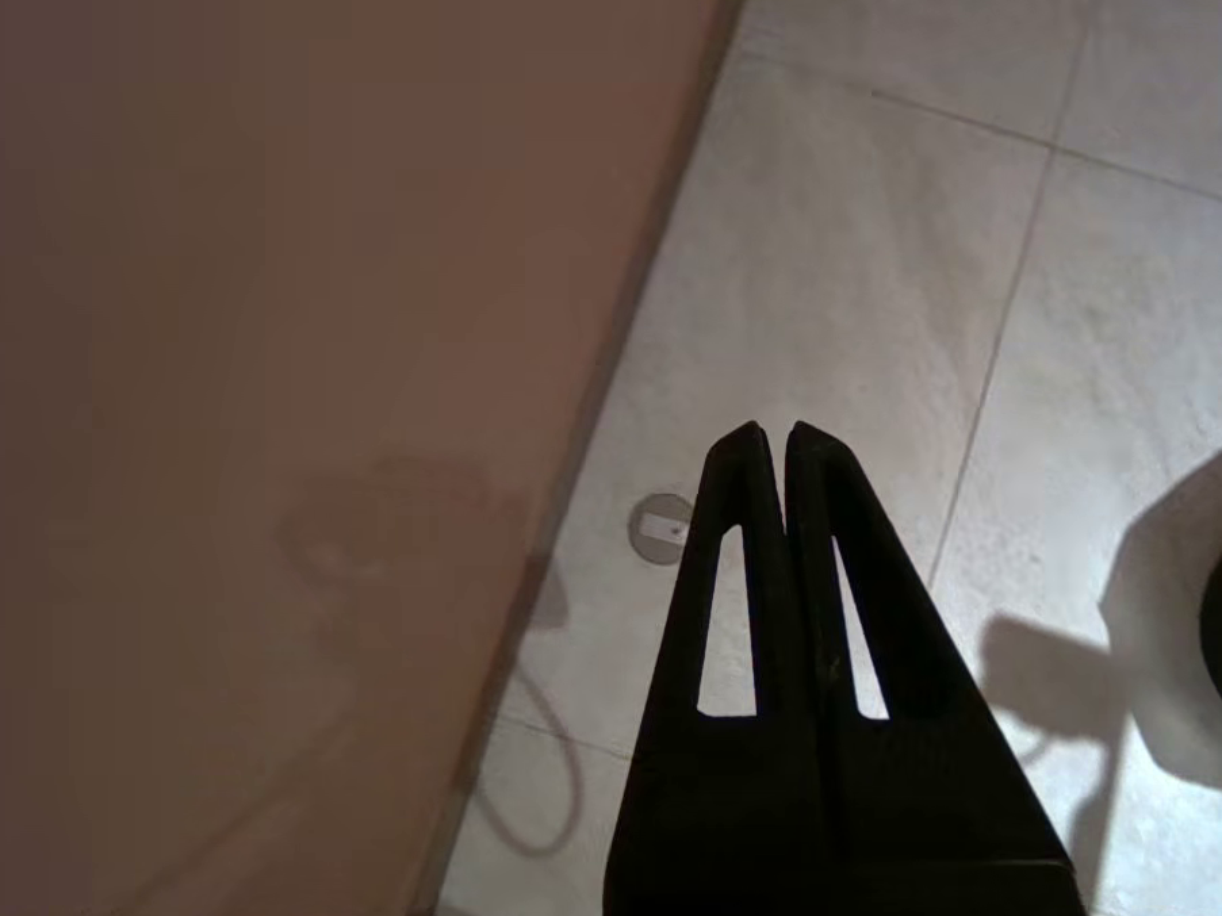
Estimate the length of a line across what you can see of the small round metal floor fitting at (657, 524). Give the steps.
Real size: about 5.8 cm
Opposite edges: (650, 562), (664, 493)
Size in the image = sqrt((664 - 650)^2 + (562 - 493)^2) = 70 px
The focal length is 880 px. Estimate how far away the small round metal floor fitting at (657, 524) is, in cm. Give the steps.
Depth = focal length * real size / size in the image = 880 * 5.8 / 70 = 72.9 cm
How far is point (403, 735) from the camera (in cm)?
52.3
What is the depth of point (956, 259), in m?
0.77
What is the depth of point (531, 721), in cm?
70.7
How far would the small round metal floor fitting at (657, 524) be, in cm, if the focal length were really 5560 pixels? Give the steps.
Depth = focal length * real size / size in the image = 5560 * 5.8 / 70 = 460.7 cm
